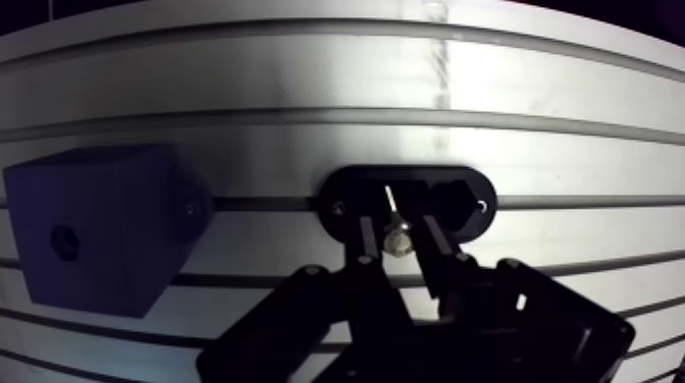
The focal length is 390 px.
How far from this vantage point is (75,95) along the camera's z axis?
20.5 cm

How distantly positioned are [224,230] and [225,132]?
58mm

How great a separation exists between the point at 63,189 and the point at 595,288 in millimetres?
346

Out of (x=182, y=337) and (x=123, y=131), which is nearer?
(x=123, y=131)

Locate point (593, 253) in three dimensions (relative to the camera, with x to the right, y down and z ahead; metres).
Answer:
(0.193, 0.042, 0.234)

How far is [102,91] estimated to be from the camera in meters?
0.205

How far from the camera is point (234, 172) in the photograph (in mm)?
219

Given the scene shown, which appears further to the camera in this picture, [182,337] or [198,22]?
[182,337]

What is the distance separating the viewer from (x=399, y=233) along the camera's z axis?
178 mm

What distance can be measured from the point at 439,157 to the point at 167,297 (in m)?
0.194

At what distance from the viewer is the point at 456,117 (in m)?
0.216

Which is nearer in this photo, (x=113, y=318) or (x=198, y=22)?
(x=198, y=22)

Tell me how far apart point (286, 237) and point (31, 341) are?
259 millimetres

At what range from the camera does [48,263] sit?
157 millimetres

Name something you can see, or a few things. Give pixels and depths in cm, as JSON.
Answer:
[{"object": "black oval holder", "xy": [465, 196], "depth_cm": 20.5}, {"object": "dark blue block", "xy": [101, 234], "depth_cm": 15.3}]

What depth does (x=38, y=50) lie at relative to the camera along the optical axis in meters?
0.196

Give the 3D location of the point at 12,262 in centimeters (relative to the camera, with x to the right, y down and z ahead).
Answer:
(-25.5, 5.4, 23.7)

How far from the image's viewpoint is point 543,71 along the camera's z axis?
0.670 ft
